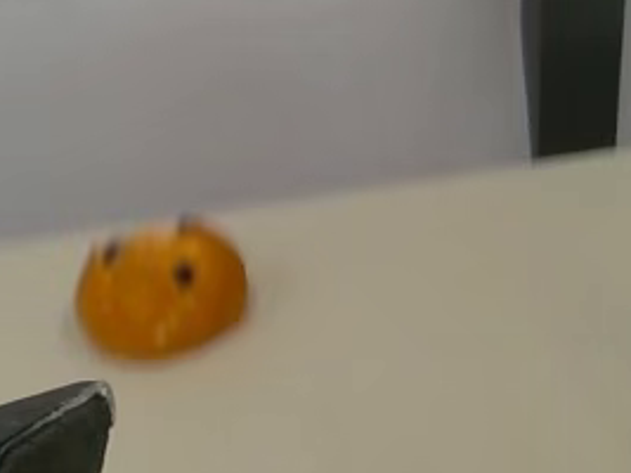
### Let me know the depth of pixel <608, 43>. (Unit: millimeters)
Roughly 742 mm.

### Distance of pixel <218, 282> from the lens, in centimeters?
Roughly 44.5 cm.

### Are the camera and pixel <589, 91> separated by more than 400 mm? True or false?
True.

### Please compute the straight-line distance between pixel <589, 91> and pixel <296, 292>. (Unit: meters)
Roughly 0.389 m.

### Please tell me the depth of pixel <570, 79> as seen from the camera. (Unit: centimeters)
Roughly 75.2 cm.

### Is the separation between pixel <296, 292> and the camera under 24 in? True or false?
True.

